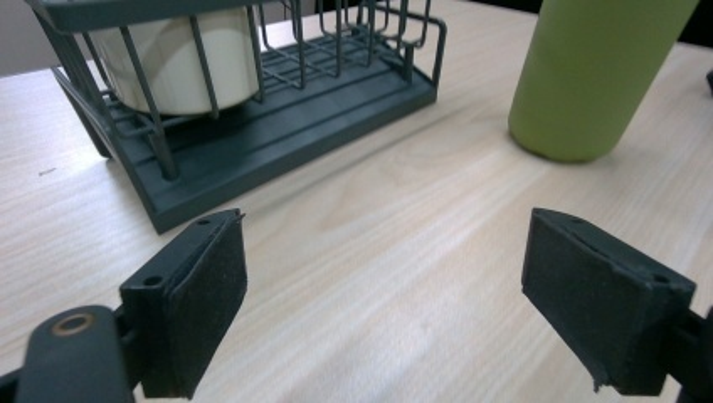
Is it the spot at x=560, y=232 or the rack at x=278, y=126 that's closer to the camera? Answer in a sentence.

Of the rack at x=278, y=126 and the spot at x=560, y=232, the one nearer the lens is the spot at x=560, y=232.

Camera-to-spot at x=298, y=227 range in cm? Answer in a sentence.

The spot at x=298, y=227 sits 18.9 cm from the camera.

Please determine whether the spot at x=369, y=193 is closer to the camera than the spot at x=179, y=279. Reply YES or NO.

NO

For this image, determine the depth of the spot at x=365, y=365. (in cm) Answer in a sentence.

Looking through the camera, the spot at x=365, y=365 is about 13.5 cm away.

